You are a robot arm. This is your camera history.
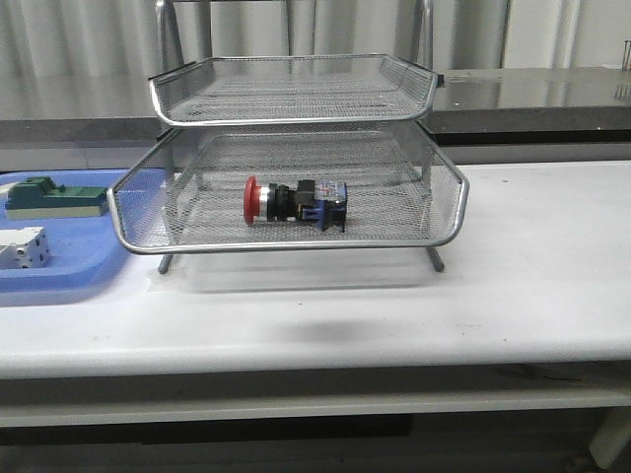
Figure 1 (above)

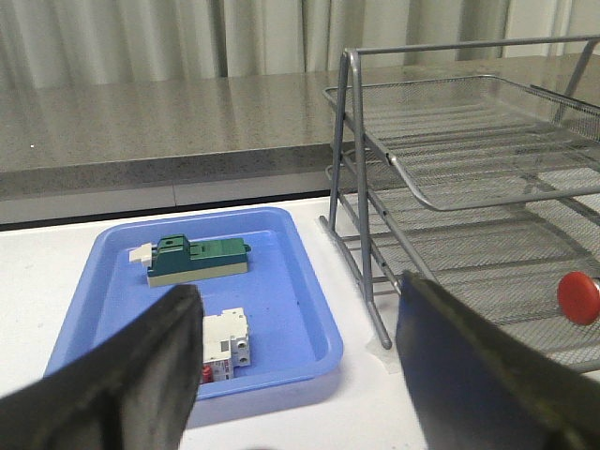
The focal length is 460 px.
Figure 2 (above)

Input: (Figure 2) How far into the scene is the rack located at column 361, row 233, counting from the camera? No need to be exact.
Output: 19 inches
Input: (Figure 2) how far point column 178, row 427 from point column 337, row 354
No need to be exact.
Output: 13 inches
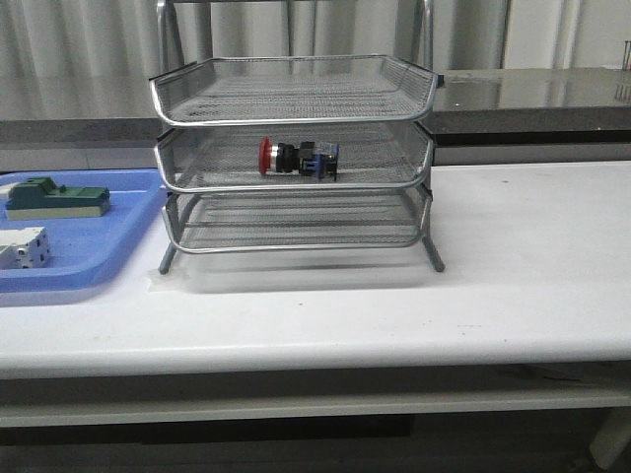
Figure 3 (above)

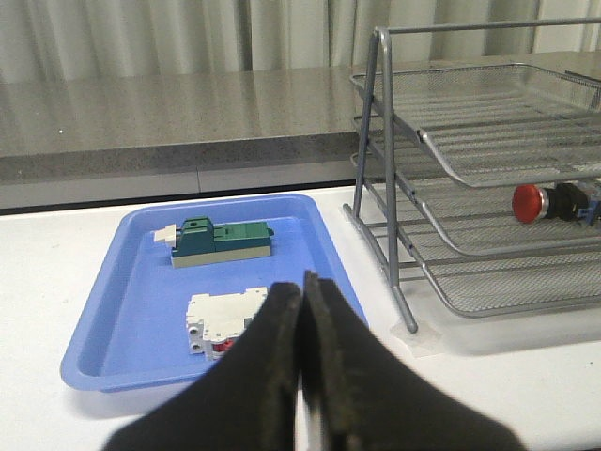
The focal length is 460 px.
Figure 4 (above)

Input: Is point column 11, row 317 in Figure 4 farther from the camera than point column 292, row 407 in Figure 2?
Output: yes
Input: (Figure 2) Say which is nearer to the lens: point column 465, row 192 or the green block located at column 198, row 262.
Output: point column 465, row 192
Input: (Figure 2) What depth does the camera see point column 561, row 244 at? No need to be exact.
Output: 23 inches
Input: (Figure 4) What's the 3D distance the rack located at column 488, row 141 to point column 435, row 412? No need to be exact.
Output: 17 inches
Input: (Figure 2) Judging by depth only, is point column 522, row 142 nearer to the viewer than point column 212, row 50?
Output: yes
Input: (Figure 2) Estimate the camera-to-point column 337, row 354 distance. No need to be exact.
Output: 16 inches
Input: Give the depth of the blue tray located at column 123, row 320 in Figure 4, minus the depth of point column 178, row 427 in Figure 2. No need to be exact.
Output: 15 inches
